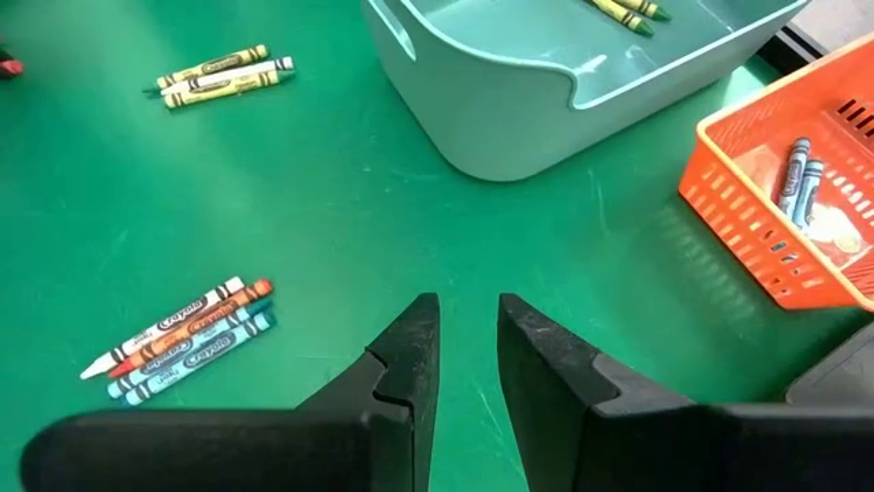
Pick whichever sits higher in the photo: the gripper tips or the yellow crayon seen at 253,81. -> the yellow crayon seen at 253,81
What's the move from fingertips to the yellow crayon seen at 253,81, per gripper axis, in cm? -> left by 13.8, up by 5.2, forward by 23.3
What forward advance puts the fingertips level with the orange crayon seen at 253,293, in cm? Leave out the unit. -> 12.5
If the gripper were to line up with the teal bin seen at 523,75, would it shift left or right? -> right
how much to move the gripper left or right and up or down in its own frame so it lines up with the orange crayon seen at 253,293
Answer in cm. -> left by 11.2, down by 5.7
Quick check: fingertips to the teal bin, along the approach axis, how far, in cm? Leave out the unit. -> 8.3
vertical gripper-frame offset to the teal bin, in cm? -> up by 5.6
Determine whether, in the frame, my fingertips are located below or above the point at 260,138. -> below
